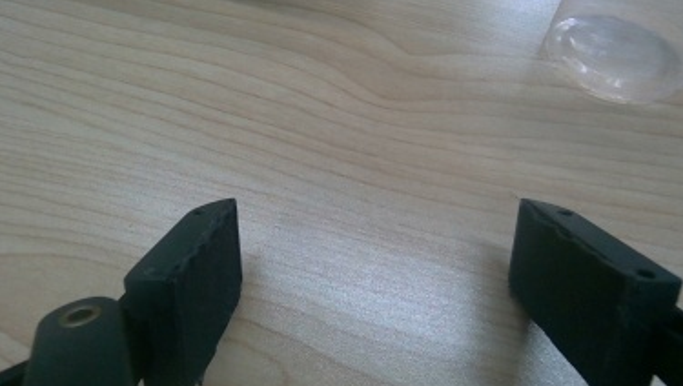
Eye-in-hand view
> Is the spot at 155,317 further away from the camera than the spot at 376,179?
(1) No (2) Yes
1
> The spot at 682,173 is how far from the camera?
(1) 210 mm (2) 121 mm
2
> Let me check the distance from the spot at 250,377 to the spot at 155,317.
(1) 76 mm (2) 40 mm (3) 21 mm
2
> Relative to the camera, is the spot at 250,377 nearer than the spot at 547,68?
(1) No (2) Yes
2
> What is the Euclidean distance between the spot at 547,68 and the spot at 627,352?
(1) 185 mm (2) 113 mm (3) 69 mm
2
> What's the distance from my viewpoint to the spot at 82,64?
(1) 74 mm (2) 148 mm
2
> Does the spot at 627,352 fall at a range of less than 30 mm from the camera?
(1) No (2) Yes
1
